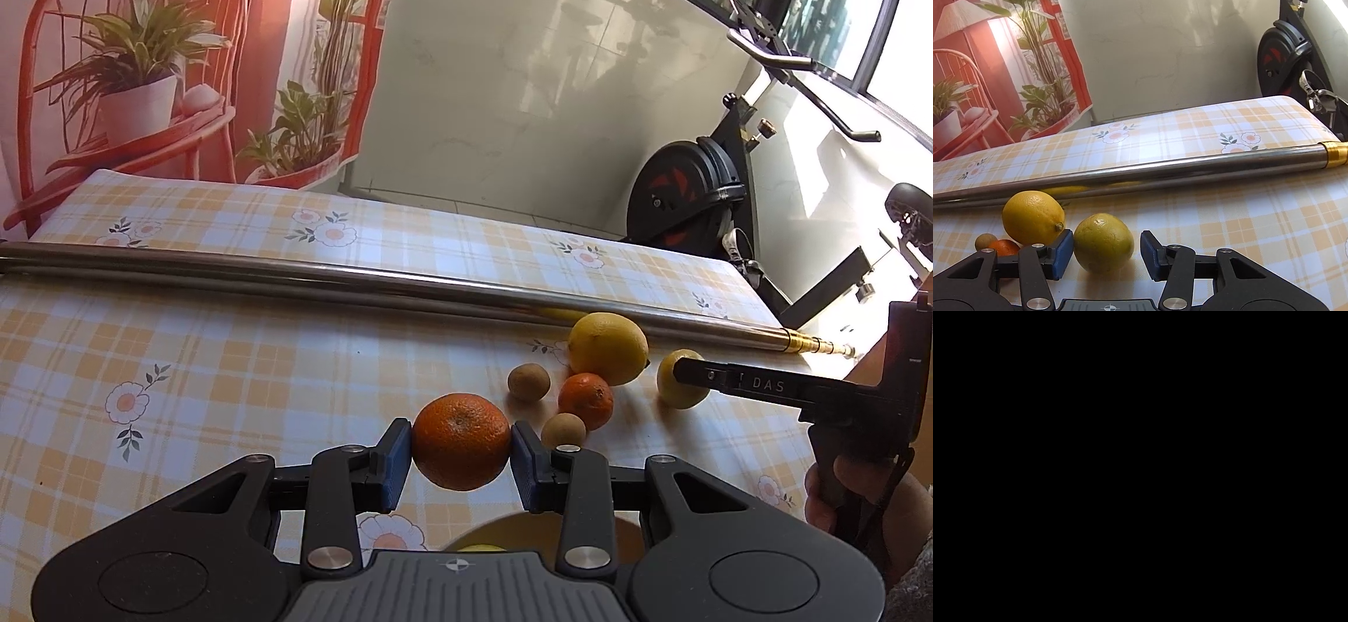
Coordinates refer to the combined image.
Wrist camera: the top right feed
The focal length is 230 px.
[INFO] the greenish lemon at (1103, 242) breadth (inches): 1.5
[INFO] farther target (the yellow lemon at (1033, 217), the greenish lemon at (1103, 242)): yellow lemon
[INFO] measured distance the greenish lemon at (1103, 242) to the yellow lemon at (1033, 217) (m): 0.081
